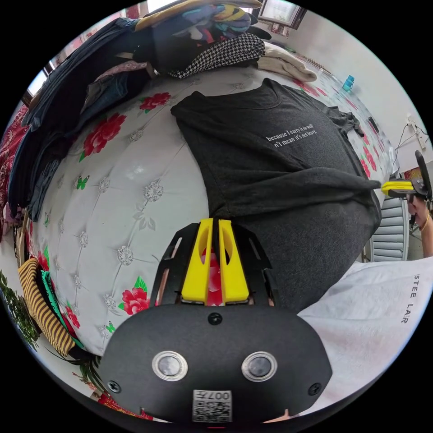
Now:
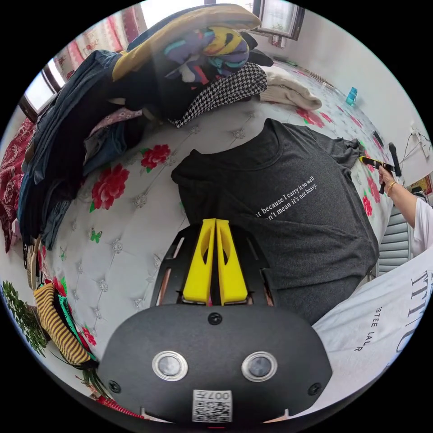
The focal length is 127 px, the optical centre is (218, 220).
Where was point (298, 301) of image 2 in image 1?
[315, 242]
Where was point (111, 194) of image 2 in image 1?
[104, 138]
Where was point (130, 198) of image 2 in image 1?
[125, 136]
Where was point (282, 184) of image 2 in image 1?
[283, 122]
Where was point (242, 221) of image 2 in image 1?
[248, 143]
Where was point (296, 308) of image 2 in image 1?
[314, 251]
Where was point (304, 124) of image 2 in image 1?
[300, 89]
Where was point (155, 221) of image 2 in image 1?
[150, 150]
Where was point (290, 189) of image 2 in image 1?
[292, 128]
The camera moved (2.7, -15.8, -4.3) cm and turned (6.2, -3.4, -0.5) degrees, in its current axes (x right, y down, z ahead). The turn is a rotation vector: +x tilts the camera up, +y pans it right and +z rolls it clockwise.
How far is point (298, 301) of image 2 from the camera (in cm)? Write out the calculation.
Match in image 1: (315, 242)
Lens distortion: too large to triangulate
Depth ≈ 28.9 cm
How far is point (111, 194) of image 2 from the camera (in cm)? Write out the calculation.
Match in image 1: (104, 138)
Lens distortion: too large to triangulate
Depth ≈ 37.4 cm
